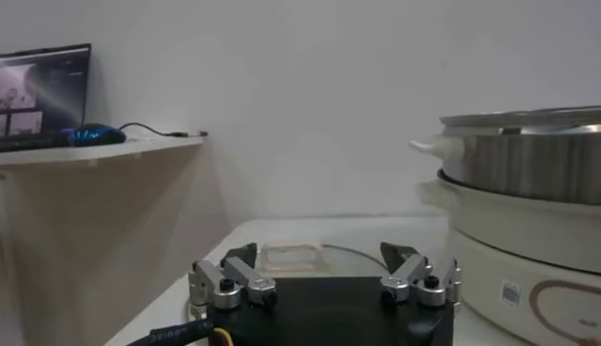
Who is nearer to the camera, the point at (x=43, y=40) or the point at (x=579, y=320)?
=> The point at (x=579, y=320) is closer.
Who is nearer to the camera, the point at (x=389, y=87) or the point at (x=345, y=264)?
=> The point at (x=345, y=264) is closer.
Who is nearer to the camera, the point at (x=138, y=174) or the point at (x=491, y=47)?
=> The point at (x=491, y=47) is closer.
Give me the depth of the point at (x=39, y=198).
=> The depth is 34.5 in.
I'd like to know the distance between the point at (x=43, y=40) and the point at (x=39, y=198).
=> 17.1 in or so.
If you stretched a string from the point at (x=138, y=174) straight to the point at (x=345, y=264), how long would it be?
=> roughly 24.3 in
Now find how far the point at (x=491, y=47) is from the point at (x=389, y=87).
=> Around 8.5 in, point to point.
